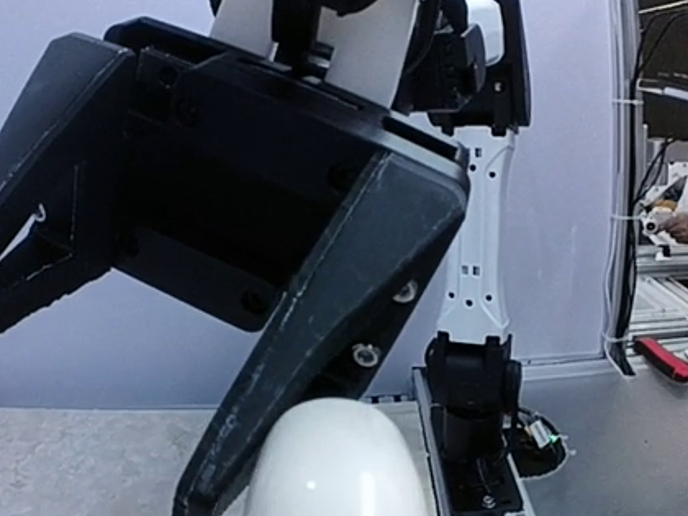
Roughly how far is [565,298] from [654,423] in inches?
8.70

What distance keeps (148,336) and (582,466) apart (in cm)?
59.0

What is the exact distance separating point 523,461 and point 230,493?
1.827ft

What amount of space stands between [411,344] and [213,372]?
282 millimetres

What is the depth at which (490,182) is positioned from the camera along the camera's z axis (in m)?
0.497

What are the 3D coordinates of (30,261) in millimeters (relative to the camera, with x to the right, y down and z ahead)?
(-74, 0, 122)

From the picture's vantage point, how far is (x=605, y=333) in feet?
2.524

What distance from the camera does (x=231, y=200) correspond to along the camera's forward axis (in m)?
0.140

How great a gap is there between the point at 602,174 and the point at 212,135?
0.697 metres

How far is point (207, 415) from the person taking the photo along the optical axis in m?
0.709

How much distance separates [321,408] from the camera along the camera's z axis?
0.084 metres

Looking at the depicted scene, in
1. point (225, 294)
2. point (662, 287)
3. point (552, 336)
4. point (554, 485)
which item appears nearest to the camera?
point (225, 294)

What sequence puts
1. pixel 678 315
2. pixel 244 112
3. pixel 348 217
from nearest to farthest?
pixel 348 217, pixel 244 112, pixel 678 315

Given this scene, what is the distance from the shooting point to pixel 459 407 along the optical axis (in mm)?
533

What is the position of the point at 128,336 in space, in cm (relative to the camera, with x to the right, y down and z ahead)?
(-30.8, 11.0, 78.4)

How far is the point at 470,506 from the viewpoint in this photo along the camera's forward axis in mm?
495

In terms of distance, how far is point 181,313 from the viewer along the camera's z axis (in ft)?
2.536

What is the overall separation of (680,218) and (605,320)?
2.269 feet

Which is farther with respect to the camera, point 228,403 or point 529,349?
point 529,349

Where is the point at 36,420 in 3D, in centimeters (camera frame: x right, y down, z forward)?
(-42.6, 22.0, 70.2)

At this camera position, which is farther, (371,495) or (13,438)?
(13,438)

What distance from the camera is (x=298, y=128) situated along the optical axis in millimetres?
125
